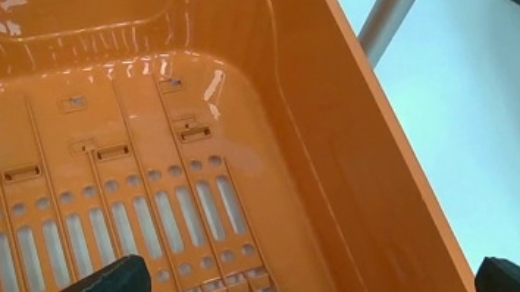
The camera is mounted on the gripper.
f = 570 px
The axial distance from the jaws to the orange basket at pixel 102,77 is 28 centimetres.
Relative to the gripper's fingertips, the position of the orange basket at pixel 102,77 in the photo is higher.
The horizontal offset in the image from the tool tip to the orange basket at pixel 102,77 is 17 centimetres to the left.
